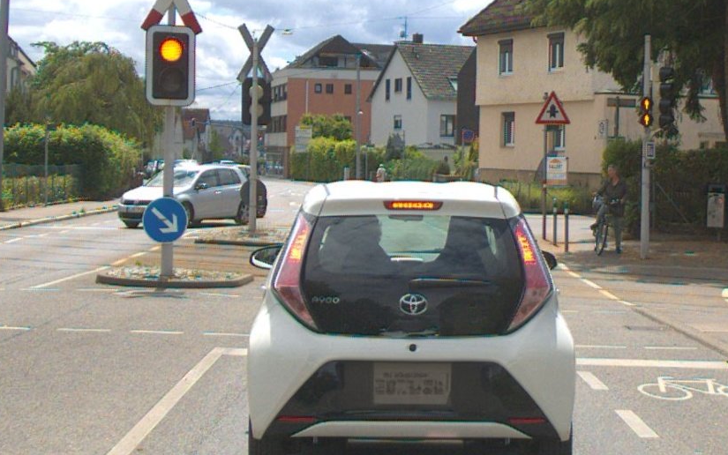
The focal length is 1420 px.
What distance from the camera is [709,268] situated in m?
25.1

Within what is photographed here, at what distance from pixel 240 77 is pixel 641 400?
73.8 feet

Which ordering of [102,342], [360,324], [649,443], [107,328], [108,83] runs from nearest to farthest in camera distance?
[360,324], [649,443], [102,342], [107,328], [108,83]

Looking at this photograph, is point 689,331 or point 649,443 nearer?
point 649,443

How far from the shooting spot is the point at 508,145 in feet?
191

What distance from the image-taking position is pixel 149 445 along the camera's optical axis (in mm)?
8126

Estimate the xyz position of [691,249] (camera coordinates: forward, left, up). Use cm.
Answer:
(2821, -653, -42)

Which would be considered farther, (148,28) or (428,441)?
(148,28)

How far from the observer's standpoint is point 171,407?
30.5 ft

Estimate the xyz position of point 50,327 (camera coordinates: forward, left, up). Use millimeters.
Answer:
(13817, 2990, -910)

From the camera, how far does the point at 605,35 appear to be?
30.1m

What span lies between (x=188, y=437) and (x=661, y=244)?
22112 millimetres

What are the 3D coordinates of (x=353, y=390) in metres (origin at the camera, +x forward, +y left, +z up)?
(6.71, 0.05, -0.72)

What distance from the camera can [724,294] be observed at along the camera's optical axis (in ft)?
67.9

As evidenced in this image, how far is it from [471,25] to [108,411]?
51.6m

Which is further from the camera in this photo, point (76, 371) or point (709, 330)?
point (709, 330)

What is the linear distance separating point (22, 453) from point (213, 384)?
2736 millimetres

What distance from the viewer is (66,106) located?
7277 cm

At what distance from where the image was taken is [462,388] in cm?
678

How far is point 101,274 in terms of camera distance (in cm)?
2140

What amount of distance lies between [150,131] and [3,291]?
196ft

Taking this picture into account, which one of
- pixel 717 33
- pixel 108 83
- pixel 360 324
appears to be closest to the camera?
pixel 360 324

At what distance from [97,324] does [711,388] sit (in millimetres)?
6487
